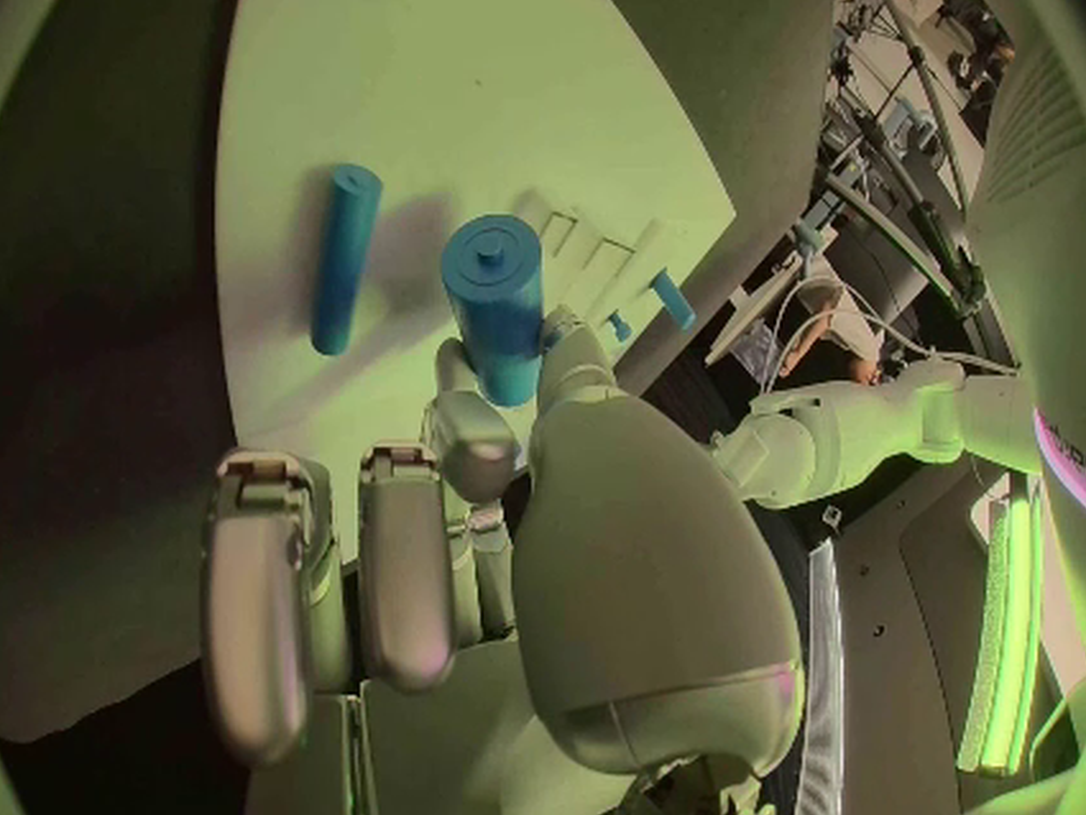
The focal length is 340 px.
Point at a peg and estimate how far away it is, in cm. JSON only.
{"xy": [341, 254], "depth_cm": 8.1}
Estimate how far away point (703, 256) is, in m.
0.330
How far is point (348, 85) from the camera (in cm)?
6.0
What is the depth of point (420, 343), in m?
0.157
